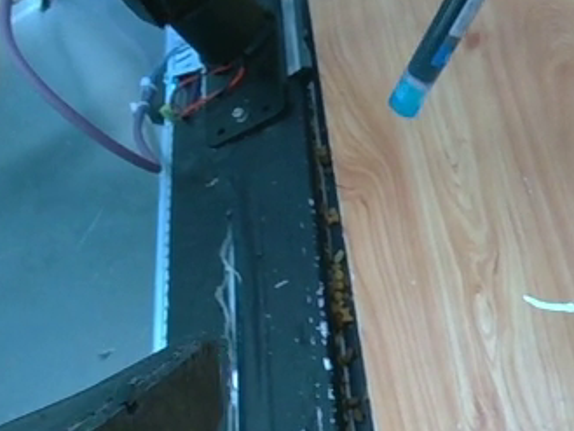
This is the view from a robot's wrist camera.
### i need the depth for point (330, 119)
roughly 53.5 cm

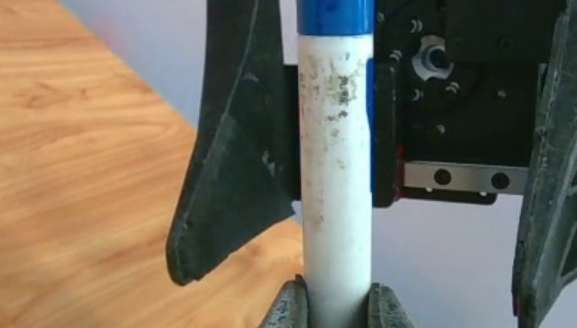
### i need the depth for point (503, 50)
roughly 19.5 cm

